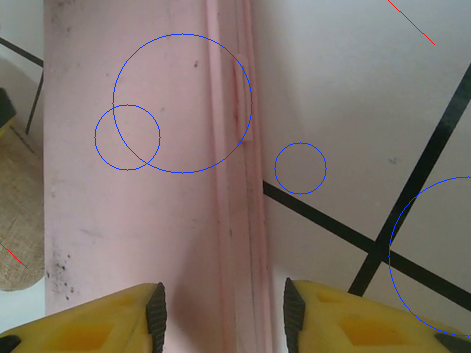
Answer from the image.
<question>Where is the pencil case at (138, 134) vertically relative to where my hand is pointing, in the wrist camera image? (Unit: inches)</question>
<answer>1.3 in up</answer>
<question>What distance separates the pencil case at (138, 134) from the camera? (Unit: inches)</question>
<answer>4.4 in</answer>
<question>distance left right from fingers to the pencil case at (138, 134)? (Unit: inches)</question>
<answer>1.1 in to the left</answer>
